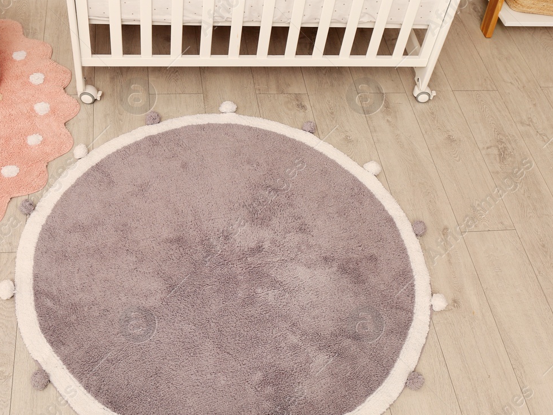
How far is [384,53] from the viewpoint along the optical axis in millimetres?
2412

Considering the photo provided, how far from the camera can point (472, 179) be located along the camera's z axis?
2.07 metres

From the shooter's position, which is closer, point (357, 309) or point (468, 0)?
point (357, 309)

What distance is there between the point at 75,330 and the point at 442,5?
58.4 inches

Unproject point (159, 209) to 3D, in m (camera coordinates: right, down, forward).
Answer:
(-0.35, 0.01, 1.84)

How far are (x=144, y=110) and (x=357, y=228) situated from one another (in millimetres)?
818

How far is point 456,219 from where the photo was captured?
1964 mm

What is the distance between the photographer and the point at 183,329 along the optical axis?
162 centimetres

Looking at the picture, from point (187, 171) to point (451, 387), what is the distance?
0.98 metres

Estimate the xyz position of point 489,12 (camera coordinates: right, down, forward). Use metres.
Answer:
(0.85, -0.78, 2.53)

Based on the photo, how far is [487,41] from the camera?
255 cm

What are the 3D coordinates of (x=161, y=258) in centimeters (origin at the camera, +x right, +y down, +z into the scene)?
(-33, 14, 174)

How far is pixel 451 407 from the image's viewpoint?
160cm

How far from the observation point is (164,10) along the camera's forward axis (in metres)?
1.90

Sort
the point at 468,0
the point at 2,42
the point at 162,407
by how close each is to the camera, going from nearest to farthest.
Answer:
the point at 162,407
the point at 2,42
the point at 468,0

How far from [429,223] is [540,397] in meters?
0.57

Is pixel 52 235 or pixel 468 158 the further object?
pixel 468 158

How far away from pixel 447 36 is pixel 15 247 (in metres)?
1.81

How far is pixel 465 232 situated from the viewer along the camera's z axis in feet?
6.37

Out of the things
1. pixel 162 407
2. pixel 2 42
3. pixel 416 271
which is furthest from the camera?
pixel 2 42

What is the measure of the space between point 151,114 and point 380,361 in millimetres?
1063

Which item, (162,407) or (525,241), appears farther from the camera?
(525,241)

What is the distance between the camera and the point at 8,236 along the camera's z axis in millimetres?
1734
